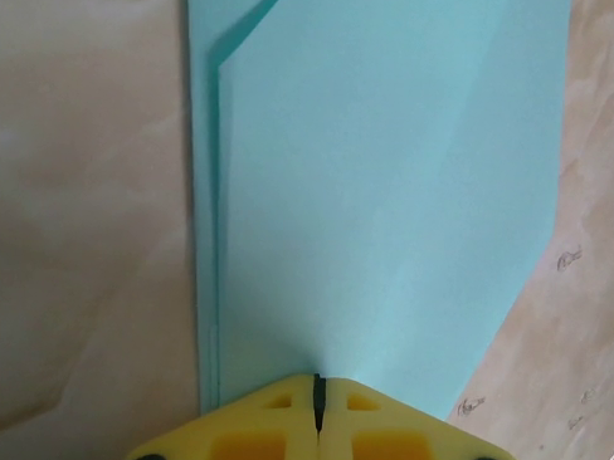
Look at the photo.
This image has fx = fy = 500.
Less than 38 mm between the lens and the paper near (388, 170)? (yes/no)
No

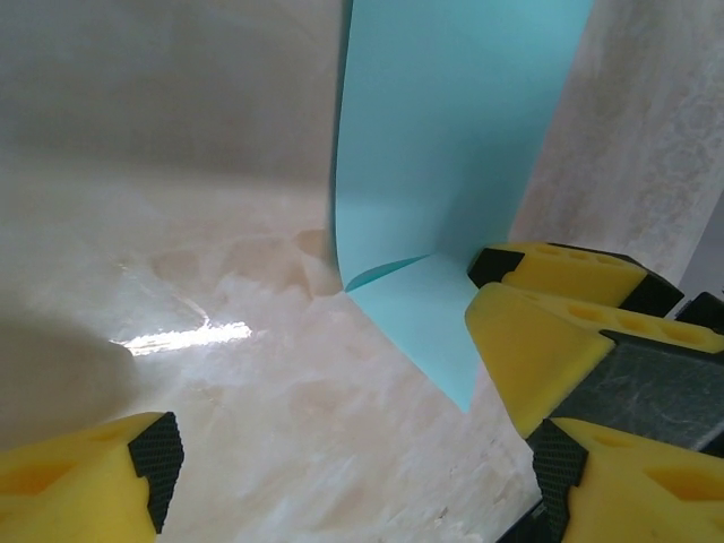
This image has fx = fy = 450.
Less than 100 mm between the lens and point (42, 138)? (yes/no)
Yes

